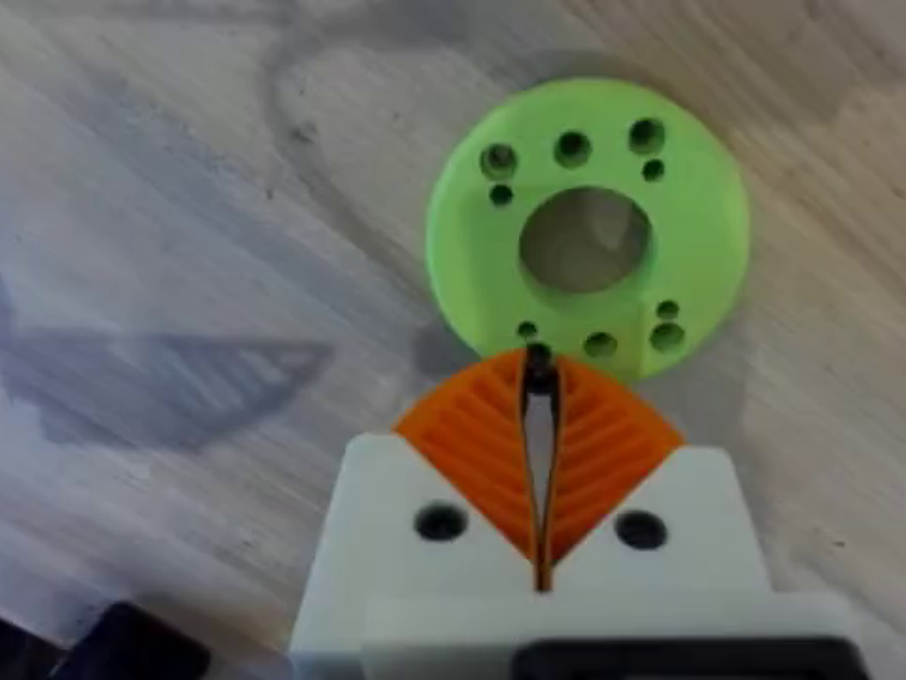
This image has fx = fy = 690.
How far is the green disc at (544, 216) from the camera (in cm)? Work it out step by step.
Physical size: about 8.9 cm
Endpoints: (433, 196), (747, 254)
Size in pixels = sqrt((747 - 433)^2 + (254 - 196)^2) = 319 px
Depth = focal length * physical size / size in pixels = 690 * 8.9 / 319 = 19.3 cm
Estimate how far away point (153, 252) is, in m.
0.213
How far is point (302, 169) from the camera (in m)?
0.202
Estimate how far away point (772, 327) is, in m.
0.218
